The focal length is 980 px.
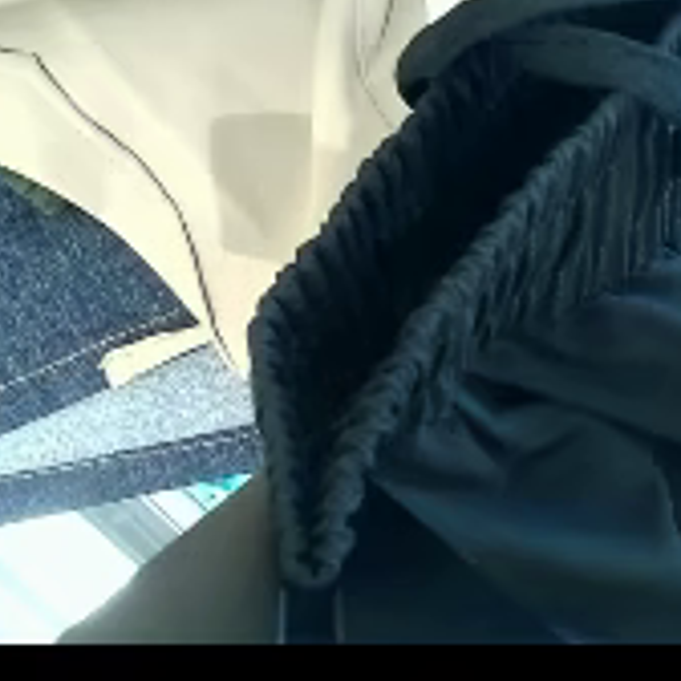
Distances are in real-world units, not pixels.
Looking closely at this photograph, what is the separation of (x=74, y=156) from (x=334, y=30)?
8.0cm

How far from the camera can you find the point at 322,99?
0.25m

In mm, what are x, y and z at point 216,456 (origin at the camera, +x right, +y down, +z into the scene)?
(-41, 38, 321)

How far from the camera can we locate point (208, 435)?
320 mm

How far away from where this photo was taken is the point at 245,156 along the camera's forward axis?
0.27m

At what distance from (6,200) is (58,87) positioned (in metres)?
0.07

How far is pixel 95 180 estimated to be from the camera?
0.27 meters

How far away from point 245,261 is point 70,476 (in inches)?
3.93

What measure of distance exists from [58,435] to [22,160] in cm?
9.6

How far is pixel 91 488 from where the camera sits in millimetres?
319

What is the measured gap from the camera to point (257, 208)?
27.2 centimetres

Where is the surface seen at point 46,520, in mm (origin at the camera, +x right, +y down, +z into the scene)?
(-97, 60, 318)

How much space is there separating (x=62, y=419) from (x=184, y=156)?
0.340 feet

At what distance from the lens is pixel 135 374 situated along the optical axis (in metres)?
0.32

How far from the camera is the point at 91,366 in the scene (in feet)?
1.03

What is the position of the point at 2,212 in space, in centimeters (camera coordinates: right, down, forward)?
(-10.9, -4.1, 30.8)

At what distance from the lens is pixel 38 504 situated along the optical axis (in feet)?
1.04

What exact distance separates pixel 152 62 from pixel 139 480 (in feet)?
0.45
